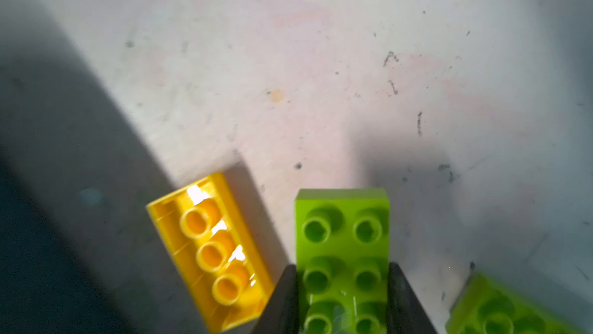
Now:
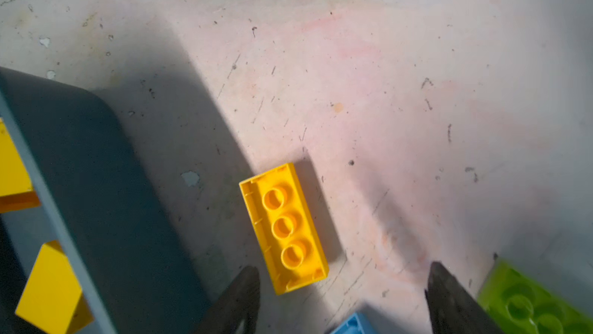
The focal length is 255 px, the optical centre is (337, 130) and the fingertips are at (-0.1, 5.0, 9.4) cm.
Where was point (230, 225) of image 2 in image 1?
[151, 250]
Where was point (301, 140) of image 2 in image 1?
[231, 140]
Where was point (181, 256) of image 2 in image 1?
[93, 293]
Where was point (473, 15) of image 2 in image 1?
out of view
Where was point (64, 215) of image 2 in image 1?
out of view
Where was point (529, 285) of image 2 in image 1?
[508, 296]
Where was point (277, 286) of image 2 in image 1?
[212, 324]
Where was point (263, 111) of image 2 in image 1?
[177, 103]
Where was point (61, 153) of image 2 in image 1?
out of view
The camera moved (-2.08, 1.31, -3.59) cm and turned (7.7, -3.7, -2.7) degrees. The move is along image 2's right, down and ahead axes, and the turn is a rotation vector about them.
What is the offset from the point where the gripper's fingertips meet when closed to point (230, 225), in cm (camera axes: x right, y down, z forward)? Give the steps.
In image 1: (151, 250)
Lens distortion: small
With the camera's turn undone = (151, 250) rotated by (-7.7, 3.7, 2.7) degrees = (157, 279)
Disparity in x = 157 - 230 = -73 px
Pixels from centre = 157 - 337 = -180 px
Depth = (focal length × move right - pixels from centre × move ahead) / disparity = (255 × (-2.08) - (-180) × (-3.59)) / (-73) = (-530.4 - 646.2) / (-73) = -1176.6 / (-73) = 16.1 cm
Right of the camera ≈ -6.8 cm
Down from the camera ≈ 5.6 cm
From the fingertips = (right, down, depth) - fingertips = (-6.8, 5.6, 16.1) - (-0.1, 5.0, 9.4) = (-6.7, 0.6, 6.7) cm
Is that point where the fingertips would close? no
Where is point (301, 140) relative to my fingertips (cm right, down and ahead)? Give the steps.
In image 1: (231, 140)
Lens distortion: small
With the camera's turn undone = (231, 140) rotated by (-7.7, 3.7, 2.7) degrees = (247, 169)
Disparity in x = 247 - 301 = -54 px
Pixels from centre = 247 - 337 = -90 px
Depth = (focal length × move right - pixels from centre × move ahead) / disparity = (255 × (-2.08) - (-90) × (-3.59)) / (-54) = (-530.4 - 323.1) / (-54) = -853.5 / (-54) = 15.8 cm
Right of the camera = (x - centre x) × depth / focal length = (301 - 337) × 15.8 / 255 = -2.2 cm
Down from the camera = (y - centre y) × depth / focal length = (140 - 130) × 15.8 / 255 = 0.6 cm
From the fingertips = (right, down, depth) - fingertips = (-2.2, 0.6, 15.8) - (-0.1, 5.0, 9.4) = (-2.1, -4.4, 6.4) cm
Is that point where the fingertips would close? no
